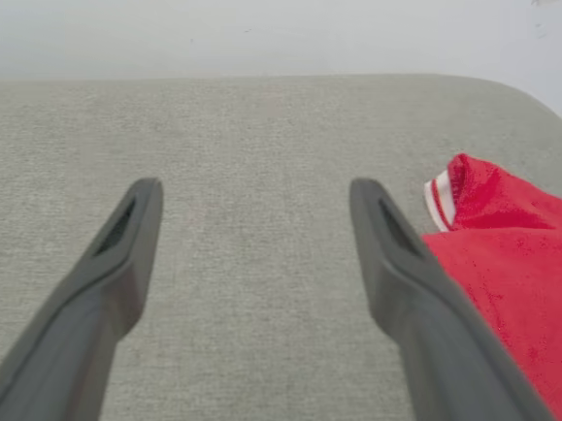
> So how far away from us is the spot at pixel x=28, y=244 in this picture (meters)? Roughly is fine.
0.25 meters.
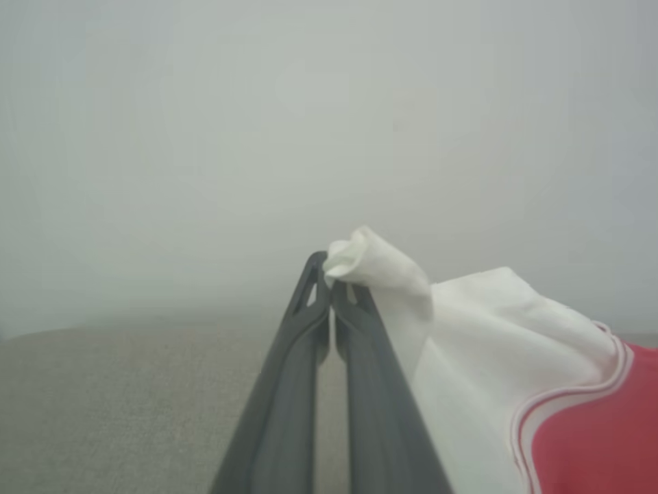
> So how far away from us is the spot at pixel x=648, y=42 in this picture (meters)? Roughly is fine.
0.45 meters.
